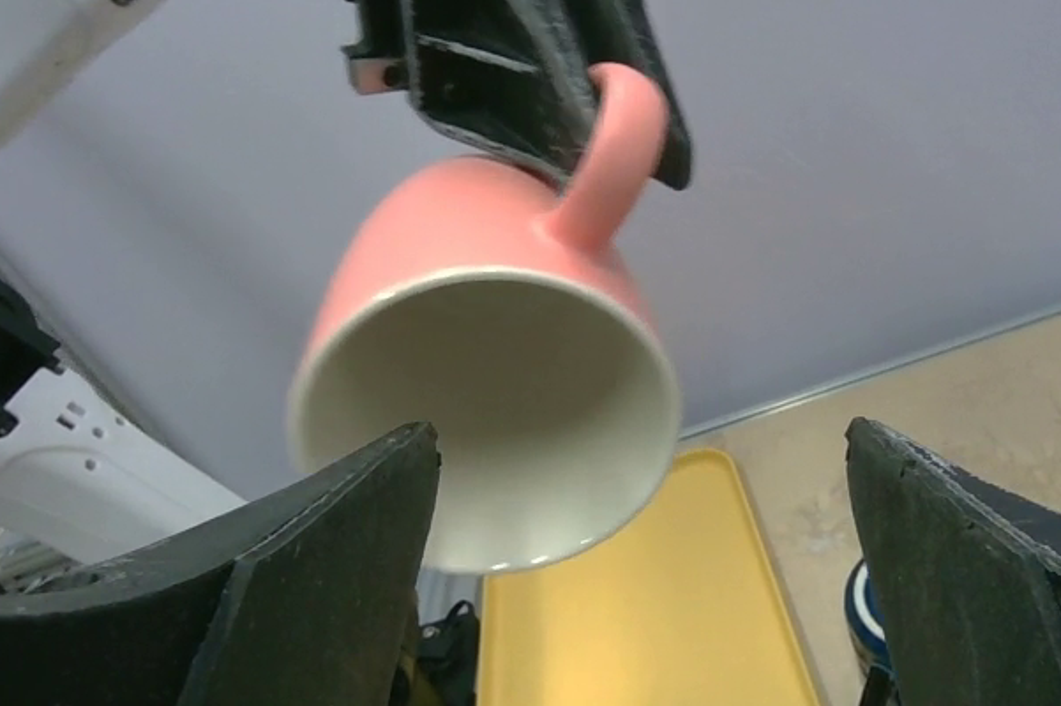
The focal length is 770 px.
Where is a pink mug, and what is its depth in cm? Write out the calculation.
Position in the image: (482, 327)
Endpoints: (473, 158), (491, 570)
Size in pixels = sqrt((491 - 473)^2 + (570 - 158)^2) = 412 px
True size: about 10.0 cm
Distance from the camera = focal length * true size / size in pixels = 770 * 10.0 / 412 = 18.7 cm
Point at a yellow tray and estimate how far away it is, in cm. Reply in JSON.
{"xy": [643, 662], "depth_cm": 51.8}
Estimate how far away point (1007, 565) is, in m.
0.085
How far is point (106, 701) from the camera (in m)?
0.063
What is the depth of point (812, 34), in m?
0.585
